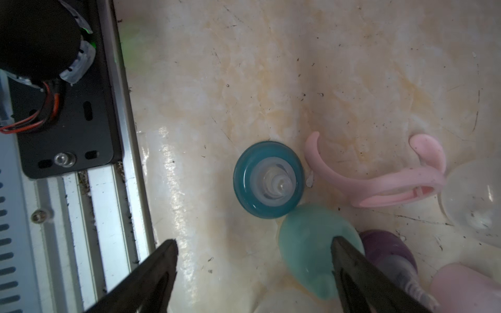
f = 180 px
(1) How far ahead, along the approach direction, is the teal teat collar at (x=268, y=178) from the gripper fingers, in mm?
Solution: I'd say 57 millimeters.
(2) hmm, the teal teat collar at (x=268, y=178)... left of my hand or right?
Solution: Right, as far as I can tell.
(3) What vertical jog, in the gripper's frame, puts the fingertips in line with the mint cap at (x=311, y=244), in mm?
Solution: It's 29 millimeters down.
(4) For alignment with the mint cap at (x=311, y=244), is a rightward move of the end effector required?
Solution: Yes.
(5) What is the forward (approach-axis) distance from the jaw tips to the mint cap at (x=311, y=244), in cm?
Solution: Around 2.8 centimeters forward.
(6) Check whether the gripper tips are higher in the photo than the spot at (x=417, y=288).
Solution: Yes.
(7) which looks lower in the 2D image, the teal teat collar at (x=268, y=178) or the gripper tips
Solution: The gripper tips are lower in the 2D image.
